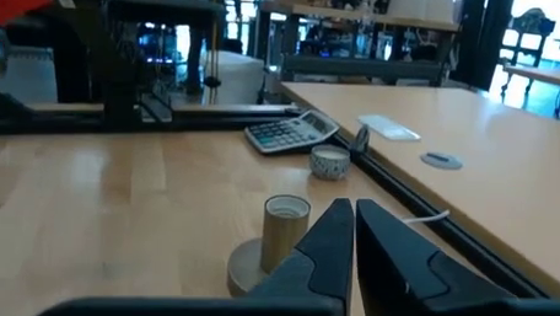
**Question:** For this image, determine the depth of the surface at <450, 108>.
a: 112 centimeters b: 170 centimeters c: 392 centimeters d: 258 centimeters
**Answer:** a

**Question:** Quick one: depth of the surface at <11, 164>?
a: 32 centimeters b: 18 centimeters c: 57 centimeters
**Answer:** c

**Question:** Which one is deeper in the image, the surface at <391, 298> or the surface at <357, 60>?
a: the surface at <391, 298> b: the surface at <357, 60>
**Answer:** b

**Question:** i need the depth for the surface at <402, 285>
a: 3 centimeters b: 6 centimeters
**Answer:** b

